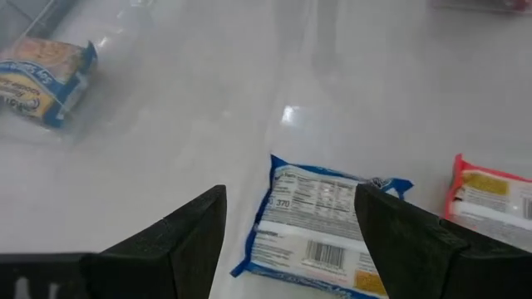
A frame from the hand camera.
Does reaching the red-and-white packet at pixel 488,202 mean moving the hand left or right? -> Right
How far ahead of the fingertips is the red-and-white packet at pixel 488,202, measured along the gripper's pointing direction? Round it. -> 10 centimeters
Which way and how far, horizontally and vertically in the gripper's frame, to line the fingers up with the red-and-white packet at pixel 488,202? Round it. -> 17 centimeters right and 6 centimeters down
